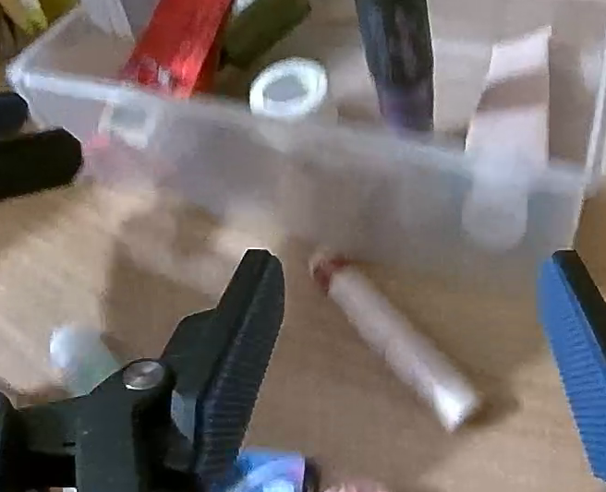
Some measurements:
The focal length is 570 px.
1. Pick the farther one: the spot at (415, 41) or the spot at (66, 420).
the spot at (415, 41)
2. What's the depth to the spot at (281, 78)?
26.5cm
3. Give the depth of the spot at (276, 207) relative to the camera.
22.3cm
